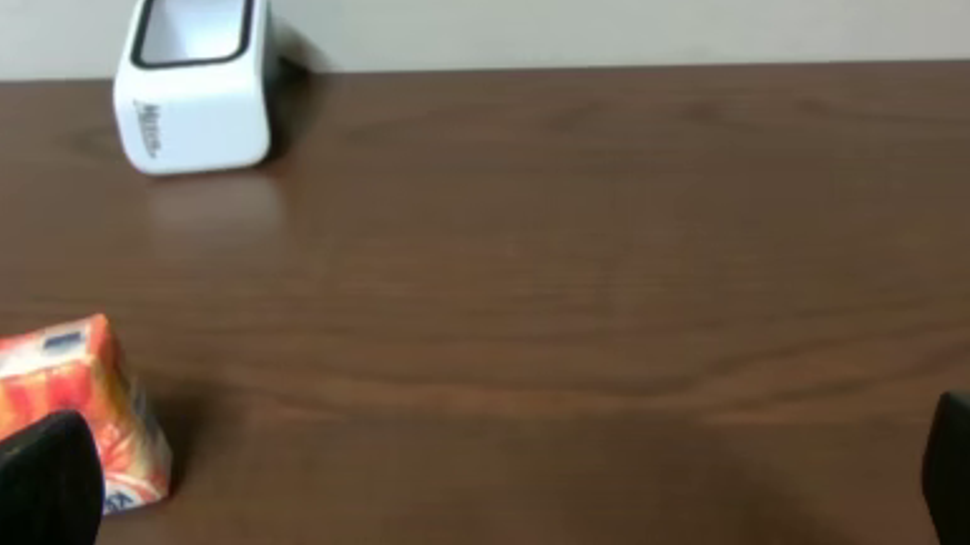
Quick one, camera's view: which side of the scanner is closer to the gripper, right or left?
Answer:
Right.
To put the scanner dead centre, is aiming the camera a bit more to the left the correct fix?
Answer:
Yes.
